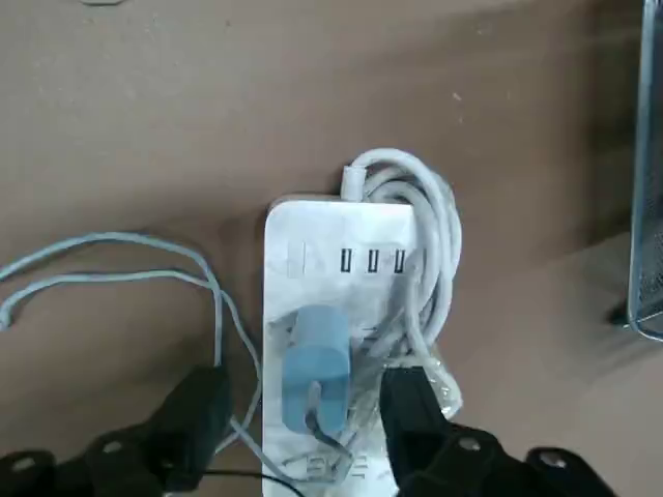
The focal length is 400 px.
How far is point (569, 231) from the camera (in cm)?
30.0
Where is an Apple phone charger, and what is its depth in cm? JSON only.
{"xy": [315, 357], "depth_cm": 15.8}
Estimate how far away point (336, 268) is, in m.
0.200
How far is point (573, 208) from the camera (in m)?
0.295
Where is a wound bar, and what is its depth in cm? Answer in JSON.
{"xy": [420, 249], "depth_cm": 19.6}
